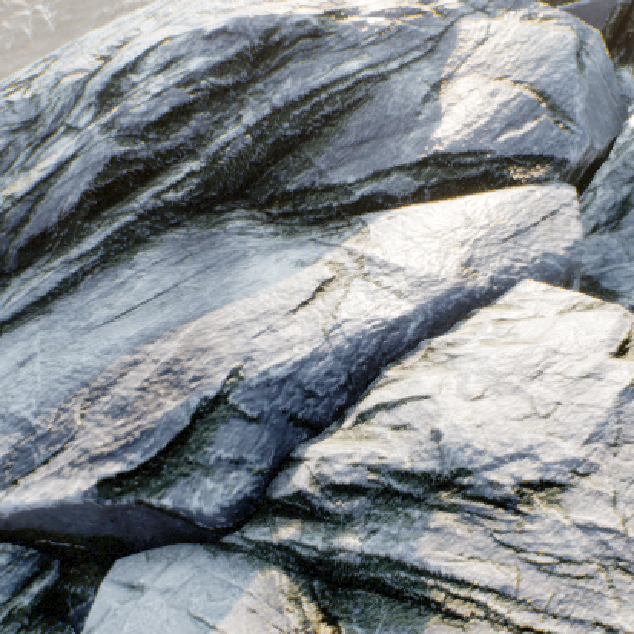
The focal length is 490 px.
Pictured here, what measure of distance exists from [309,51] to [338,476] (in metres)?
9.12

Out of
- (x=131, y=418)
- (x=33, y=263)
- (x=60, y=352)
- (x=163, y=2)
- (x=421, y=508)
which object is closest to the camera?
(x=421, y=508)

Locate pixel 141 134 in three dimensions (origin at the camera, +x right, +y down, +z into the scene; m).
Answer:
(-3.20, -3.36, 9.53)

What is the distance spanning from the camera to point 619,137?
31.5 feet

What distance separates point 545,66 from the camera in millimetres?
9120

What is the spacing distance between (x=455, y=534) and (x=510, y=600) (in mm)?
591

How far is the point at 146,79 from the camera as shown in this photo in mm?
10694

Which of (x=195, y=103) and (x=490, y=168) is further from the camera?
(x=195, y=103)

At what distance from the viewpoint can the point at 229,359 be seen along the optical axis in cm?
605

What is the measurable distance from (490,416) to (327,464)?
164 cm

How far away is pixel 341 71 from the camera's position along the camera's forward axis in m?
10.1

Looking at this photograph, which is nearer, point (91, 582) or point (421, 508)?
point (421, 508)

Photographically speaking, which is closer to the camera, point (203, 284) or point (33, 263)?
point (203, 284)

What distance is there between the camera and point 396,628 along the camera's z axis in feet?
11.9

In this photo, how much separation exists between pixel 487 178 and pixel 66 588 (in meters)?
8.39

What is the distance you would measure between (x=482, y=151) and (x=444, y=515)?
6.38 meters

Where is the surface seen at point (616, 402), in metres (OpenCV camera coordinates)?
(2.39, 0.69, 3.71)

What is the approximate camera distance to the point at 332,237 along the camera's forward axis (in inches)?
318

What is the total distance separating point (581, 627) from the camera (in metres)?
2.91

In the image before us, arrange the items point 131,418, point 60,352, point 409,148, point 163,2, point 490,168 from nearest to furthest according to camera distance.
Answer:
point 131,418, point 60,352, point 490,168, point 409,148, point 163,2

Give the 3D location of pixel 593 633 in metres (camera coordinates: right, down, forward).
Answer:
(1.73, 1.97, 2.86)

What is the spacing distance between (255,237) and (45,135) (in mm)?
6061
